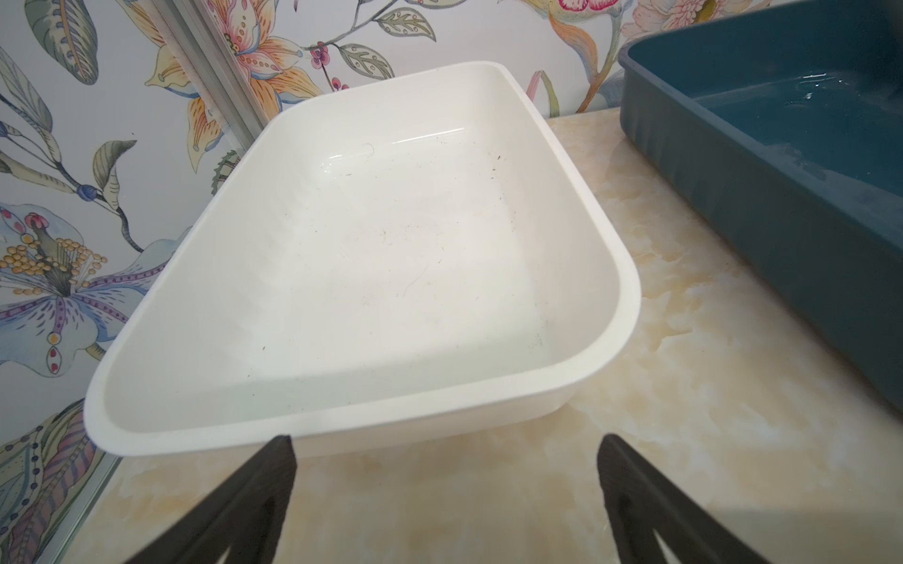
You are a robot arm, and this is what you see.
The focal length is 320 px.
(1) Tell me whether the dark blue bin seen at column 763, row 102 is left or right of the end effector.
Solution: My answer: right.
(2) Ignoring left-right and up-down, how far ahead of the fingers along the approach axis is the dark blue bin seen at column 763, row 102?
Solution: Still 0.281 metres.
